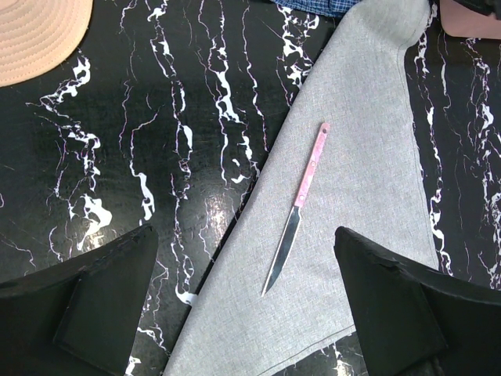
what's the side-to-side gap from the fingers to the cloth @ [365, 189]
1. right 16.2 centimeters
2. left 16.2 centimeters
1
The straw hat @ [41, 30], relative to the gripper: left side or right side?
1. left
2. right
1
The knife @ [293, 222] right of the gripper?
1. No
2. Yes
2
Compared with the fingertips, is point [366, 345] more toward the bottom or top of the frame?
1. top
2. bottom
2
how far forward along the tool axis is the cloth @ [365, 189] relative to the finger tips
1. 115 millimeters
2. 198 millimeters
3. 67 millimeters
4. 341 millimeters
2
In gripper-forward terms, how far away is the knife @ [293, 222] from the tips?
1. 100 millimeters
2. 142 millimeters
2
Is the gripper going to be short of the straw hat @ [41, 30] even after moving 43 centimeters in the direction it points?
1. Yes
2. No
2
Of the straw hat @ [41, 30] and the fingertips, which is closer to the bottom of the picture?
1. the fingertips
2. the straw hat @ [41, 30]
1
